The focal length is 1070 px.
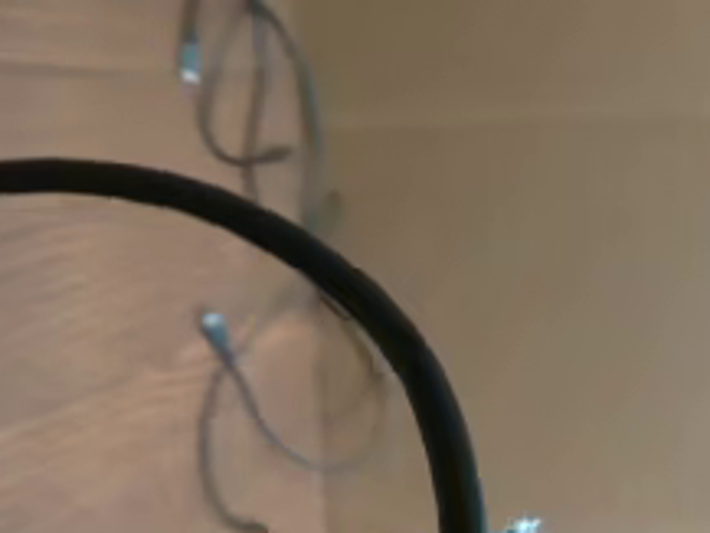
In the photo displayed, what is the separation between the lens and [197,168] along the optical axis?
2.706ft

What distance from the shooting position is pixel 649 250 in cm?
90.2

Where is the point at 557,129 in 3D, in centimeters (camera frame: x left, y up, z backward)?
(-17.8, 12.1, -91.5)

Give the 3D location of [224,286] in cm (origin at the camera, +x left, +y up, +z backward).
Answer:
(10.1, -1.5, -86.2)

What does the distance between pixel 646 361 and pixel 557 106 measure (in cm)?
23.7

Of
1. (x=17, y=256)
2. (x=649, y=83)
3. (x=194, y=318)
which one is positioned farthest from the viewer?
(x=649, y=83)

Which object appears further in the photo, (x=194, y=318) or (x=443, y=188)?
(x=443, y=188)

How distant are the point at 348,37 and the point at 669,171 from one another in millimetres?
314

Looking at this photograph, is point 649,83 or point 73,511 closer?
point 73,511

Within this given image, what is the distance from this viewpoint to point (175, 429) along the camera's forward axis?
79.5 centimetres

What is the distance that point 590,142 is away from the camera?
2.974 ft

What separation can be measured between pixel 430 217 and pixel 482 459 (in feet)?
0.76

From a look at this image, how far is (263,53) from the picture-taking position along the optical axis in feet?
3.03

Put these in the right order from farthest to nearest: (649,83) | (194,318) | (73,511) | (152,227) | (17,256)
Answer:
(649,83), (194,318), (152,227), (73,511), (17,256)

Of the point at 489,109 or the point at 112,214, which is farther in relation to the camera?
the point at 489,109

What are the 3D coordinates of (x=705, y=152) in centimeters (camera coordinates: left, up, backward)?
(-29.7, 9.7, -87.2)

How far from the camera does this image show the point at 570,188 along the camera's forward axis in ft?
3.02

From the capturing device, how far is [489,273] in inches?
37.77

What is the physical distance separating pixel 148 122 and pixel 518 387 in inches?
16.32

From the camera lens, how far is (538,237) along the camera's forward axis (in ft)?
3.08

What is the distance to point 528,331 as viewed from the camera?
3.132 feet

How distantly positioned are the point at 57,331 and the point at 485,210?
0.42 m

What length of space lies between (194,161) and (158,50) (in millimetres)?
90
